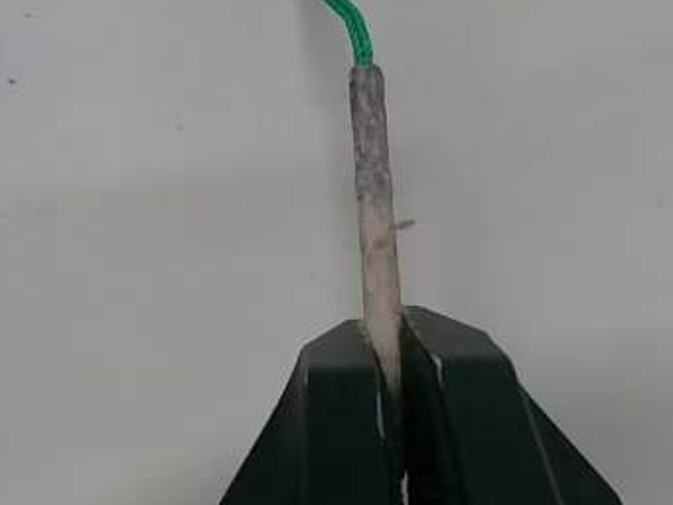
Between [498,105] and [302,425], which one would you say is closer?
[302,425]

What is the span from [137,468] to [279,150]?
57 millimetres

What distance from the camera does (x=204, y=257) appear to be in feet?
0.412

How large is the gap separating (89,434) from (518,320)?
6.9cm

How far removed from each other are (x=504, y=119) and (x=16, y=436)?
0.095 m

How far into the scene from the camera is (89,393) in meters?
0.117

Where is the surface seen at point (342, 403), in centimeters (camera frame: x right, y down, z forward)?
(0.1, 1.4, 7.2)

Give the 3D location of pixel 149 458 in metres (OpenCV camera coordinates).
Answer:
(-0.028, 0.031, 0.114)

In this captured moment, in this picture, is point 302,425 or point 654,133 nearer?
point 302,425

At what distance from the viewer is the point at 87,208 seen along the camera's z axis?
5.04 inches

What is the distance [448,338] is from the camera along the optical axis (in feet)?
0.273

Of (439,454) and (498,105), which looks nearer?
(439,454)

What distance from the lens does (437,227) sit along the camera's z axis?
0.416 feet

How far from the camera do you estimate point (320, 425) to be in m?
0.069

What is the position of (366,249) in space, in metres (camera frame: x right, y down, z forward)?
(0.004, 0.000, 0.109)

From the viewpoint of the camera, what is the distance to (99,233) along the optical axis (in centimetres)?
12.6

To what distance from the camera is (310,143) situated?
134 millimetres

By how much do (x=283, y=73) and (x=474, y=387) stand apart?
82 mm

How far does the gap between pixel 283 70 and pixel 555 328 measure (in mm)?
65

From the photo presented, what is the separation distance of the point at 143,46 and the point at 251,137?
0.027 m

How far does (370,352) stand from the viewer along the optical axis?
8.4 cm
